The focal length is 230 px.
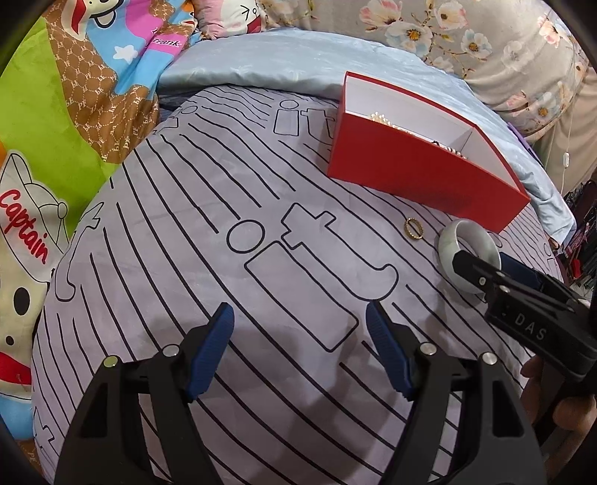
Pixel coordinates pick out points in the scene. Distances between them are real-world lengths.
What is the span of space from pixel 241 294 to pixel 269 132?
0.181 metres

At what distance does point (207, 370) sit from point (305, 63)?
48.1 centimetres

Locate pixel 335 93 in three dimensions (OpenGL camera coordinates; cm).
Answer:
(5.9, 23.6, -30.3)

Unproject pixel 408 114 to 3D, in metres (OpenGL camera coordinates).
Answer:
(0.168, 0.195, -0.280)

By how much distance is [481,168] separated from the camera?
14.8 cm

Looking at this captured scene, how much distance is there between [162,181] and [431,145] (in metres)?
0.228

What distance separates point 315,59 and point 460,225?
0.449 m

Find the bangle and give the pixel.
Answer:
[468,250]

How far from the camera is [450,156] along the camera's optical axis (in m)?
0.151

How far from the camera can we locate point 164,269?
0.131 m

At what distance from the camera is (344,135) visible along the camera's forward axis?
0.540 feet

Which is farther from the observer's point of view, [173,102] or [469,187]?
[173,102]

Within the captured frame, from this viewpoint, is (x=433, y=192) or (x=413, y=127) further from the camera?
(x=413, y=127)

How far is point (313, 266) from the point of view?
0.491ft

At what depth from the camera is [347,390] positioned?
110 millimetres

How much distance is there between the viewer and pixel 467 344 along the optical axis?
0.129 metres

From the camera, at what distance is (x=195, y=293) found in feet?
0.417

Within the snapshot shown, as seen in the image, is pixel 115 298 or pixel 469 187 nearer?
pixel 115 298
